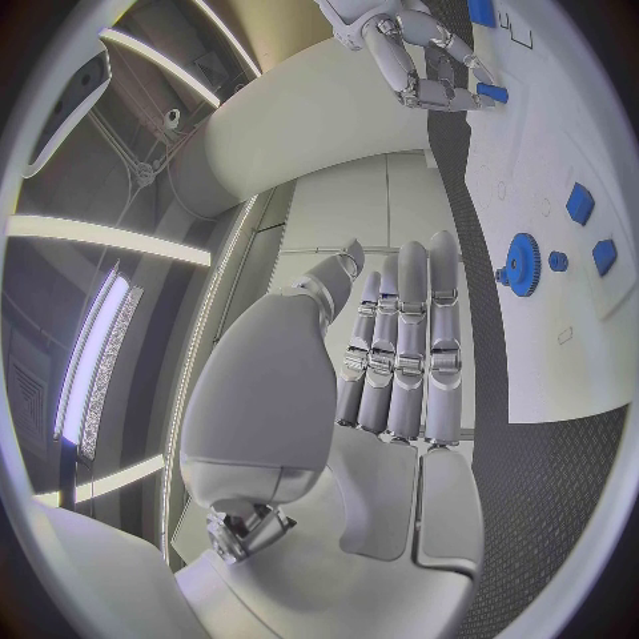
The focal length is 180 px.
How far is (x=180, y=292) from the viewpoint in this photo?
4.255ft

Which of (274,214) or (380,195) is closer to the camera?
(380,195)

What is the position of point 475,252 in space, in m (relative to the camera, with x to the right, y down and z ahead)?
(0.315, -0.114, 0.282)

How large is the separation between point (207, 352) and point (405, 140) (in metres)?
2.04

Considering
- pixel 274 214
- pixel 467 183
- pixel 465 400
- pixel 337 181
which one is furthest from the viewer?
pixel 274 214

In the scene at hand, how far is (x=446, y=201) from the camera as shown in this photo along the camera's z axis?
3.093 ft

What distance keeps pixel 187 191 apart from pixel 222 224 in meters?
0.46

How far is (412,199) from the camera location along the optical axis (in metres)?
1.04

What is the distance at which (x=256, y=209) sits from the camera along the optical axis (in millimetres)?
1924

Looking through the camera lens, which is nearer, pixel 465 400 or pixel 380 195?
pixel 465 400

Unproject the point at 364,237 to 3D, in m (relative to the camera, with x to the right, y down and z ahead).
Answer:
(0.264, -0.428, 1.087)

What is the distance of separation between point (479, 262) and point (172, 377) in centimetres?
166.7

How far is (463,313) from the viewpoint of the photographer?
779 millimetres

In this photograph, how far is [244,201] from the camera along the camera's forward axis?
1.61 m

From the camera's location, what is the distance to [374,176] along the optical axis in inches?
47.51

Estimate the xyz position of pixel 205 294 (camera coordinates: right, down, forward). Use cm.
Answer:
(-94.1, -17.1, 127.0)

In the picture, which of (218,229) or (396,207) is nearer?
(396,207)

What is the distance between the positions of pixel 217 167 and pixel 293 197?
710 millimetres

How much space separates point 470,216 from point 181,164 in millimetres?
1989

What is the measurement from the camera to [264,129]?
3.199 feet

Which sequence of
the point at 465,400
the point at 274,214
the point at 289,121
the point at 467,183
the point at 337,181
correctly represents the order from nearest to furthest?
the point at 467,183 → the point at 465,400 → the point at 289,121 → the point at 337,181 → the point at 274,214

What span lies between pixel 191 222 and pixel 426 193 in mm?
2069

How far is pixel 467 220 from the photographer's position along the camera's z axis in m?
0.30
